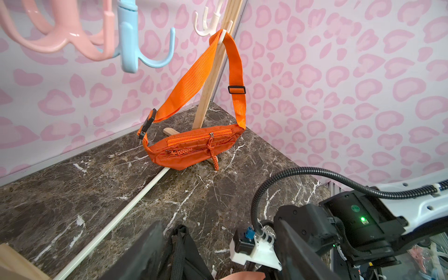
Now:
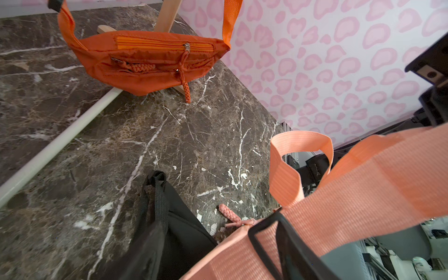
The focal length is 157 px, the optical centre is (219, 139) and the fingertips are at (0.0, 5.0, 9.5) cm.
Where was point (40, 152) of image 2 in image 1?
[124, 208]
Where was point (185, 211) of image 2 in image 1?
[200, 263]
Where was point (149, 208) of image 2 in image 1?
[172, 254]
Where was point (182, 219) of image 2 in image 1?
[196, 270]
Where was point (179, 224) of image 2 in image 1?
[192, 272]
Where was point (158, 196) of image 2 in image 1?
[178, 245]
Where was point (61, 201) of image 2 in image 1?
[125, 239]
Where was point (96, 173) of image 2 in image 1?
[146, 222]
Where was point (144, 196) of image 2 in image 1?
[170, 243]
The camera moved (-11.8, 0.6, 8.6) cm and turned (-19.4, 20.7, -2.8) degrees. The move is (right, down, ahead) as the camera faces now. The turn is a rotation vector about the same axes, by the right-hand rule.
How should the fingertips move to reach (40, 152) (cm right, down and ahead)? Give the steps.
Match in image 1: (124, 208)
Lens distortion: small, but non-square pixels can throw off triangulation
Estimated depth ~ 19.7 cm
Right of the camera = (x - centre x) * depth / focal length = (40 - 219) * 19.7 / 157 = -22.5 cm
Down from the camera = (y - centre y) * depth / focal length = (152 - 139) * 19.7 / 157 = 1.6 cm
Offset = (right, down, depth) - fingertips = (-22.5, 1.6, 19.7) - (0.0, 5.0, 9.5) = (-22.5, -3.4, 10.2) cm
Would the fingertips close on that exact spot? no
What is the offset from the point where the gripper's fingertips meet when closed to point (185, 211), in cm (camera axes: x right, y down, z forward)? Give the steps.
Match in image 1: (200, 263)
Lens distortion: small
Without the rotation = (200, 263) rotated by (19.4, -20.7, 2.8) degrees = (142, 199)
Disparity in x = 142 - 185 = -43 px
Pixels from centre = 142 - 219 = -77 px
Depth = (focal length * move right - pixels from centre * move ahead) / disparity = (157 * (-11.8) - (-77) * 8.6) / (-43) = (-1852.6 - (-662.2)) / (-43) = -1190.4 / (-43) = 27.7 cm
Right of the camera ~ -5.8 cm
Down from the camera ~ 12.0 cm
Offset = (right, down, depth) - fingertips = (-5.8, 12.0, 27.7) - (0.0, 5.0, 9.5) = (-5.8, 7.0, 18.2) cm
Would the fingertips close on that exact spot? no
